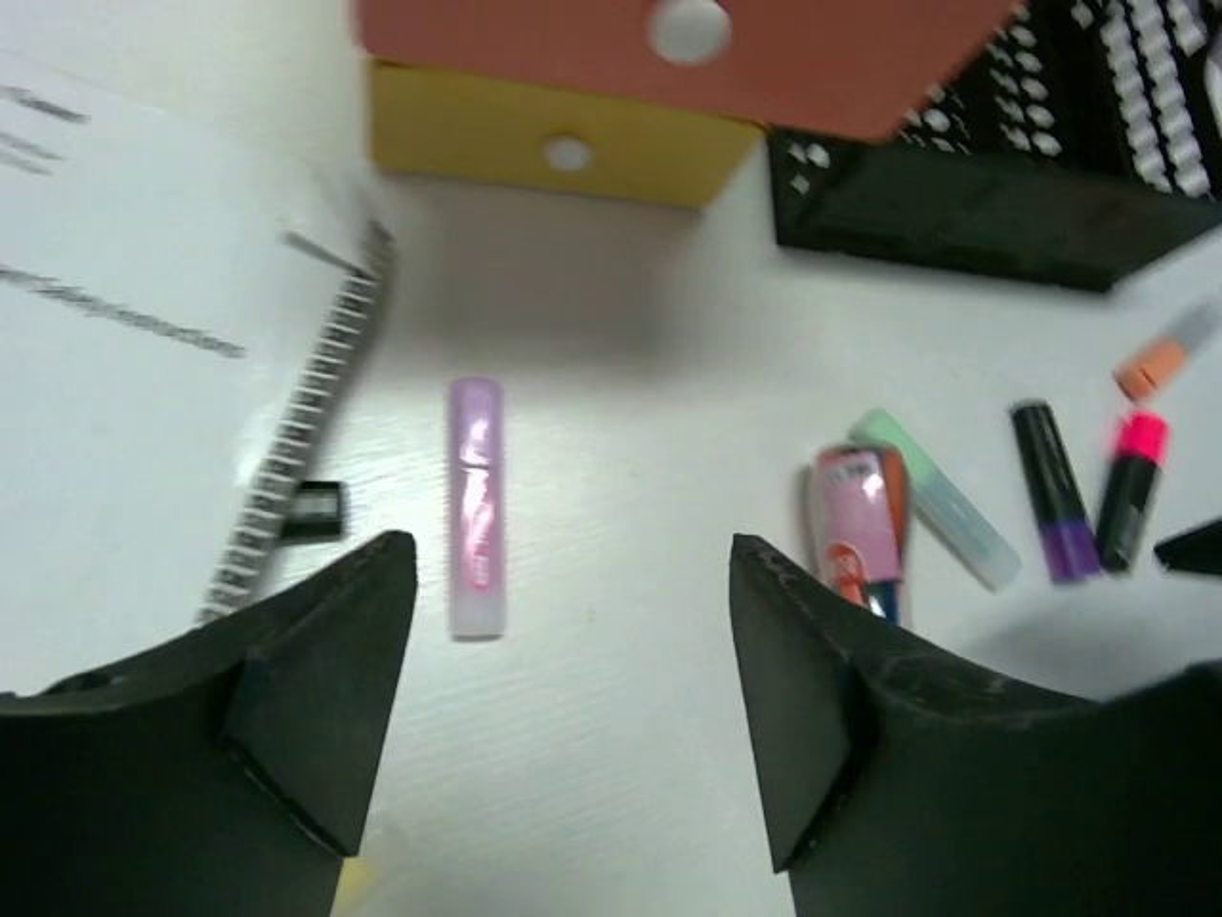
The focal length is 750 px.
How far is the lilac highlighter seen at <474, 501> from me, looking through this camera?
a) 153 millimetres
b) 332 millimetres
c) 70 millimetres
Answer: b)
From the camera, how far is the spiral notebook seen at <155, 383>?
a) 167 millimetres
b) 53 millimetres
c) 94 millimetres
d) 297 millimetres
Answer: d)
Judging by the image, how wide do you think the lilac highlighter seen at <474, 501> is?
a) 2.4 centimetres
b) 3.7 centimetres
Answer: a)
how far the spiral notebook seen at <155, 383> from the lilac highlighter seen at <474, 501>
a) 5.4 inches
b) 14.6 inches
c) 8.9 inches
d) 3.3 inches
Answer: a)
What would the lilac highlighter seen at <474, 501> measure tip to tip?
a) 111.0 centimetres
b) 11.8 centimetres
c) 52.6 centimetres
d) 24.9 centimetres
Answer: b)
